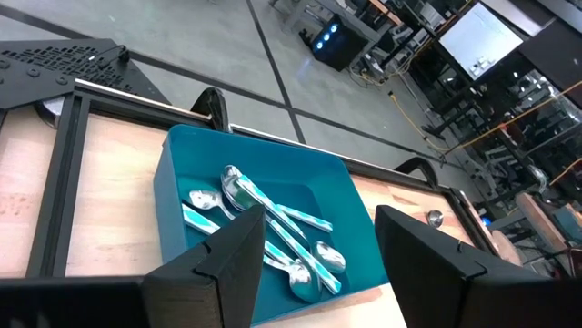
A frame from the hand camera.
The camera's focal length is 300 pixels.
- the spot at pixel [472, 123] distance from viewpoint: 4.695 meters
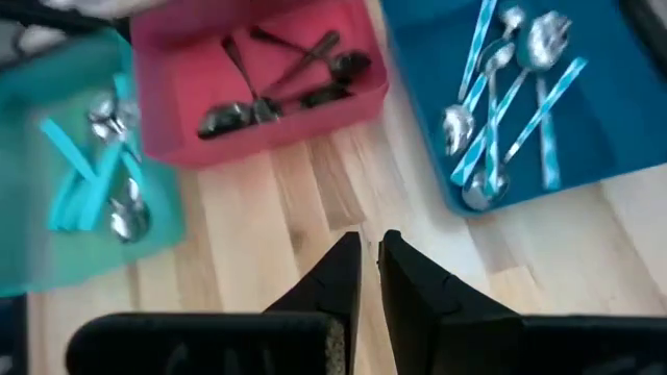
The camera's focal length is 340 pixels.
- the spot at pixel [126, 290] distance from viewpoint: 0.371 meters
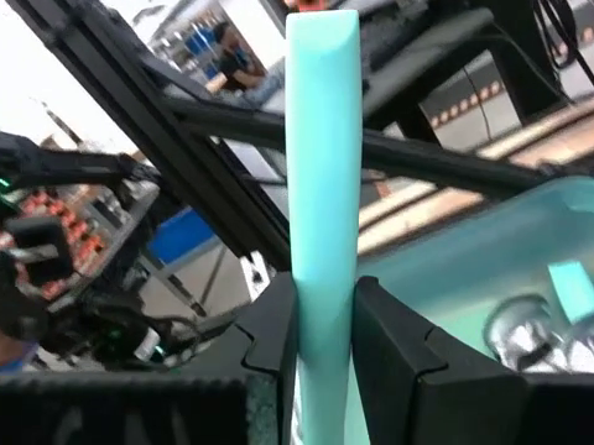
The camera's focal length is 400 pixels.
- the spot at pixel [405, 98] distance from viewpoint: 0.590 meters
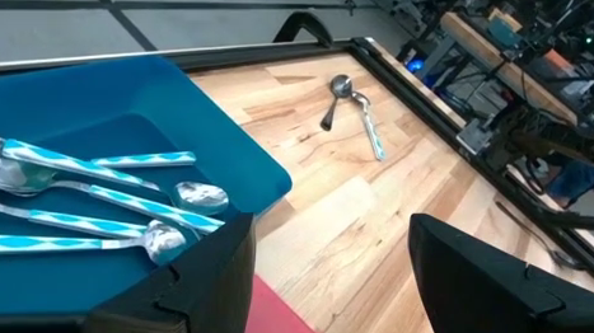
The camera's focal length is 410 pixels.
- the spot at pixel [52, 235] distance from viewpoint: 0.289 meters
